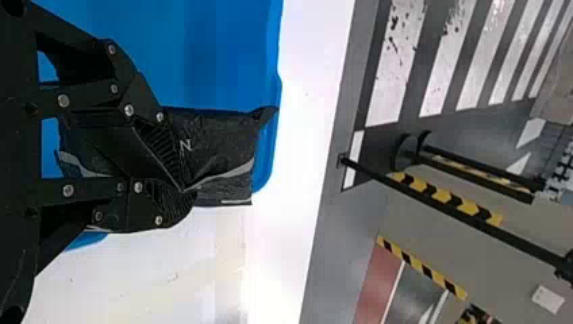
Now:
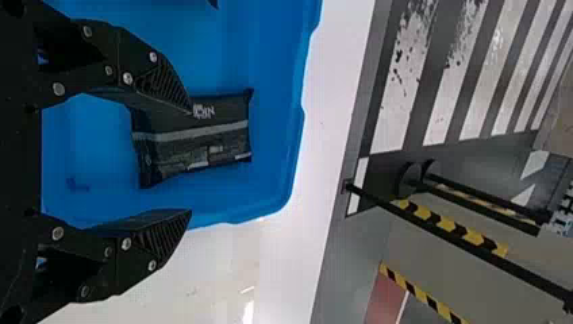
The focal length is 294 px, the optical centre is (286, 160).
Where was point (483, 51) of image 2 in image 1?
[482, 16]
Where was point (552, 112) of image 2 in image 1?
[550, 80]
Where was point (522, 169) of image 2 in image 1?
[518, 137]
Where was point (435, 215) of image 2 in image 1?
[431, 186]
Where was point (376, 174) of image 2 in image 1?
[371, 148]
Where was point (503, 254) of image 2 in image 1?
[497, 222]
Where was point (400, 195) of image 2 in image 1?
[396, 167]
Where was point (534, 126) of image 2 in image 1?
[532, 93]
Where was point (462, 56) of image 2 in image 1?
[461, 21]
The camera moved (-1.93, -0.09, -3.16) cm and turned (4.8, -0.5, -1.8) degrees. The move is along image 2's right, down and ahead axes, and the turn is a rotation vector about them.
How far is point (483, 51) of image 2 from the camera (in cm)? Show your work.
Same point in image 1: (482, 16)
Lens distortion: small
Without the rotation = (482, 16) rotated by (-4.8, 0.5, 1.8) degrees = (483, 51)
Disparity in x = 483 − 483 = 0 px, too small to triangulate
Depth by eye ≈ 252.7 cm
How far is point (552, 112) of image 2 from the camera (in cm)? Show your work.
Same point in image 1: (550, 80)
Lens distortion: small
Without the rotation = (550, 80) rotated by (-4.8, 0.5, 1.8) degrees = (552, 114)
Disparity in y = 114 − 112 = 2 px, too small to triangulate
Depth by eye ≈ 497.0 cm
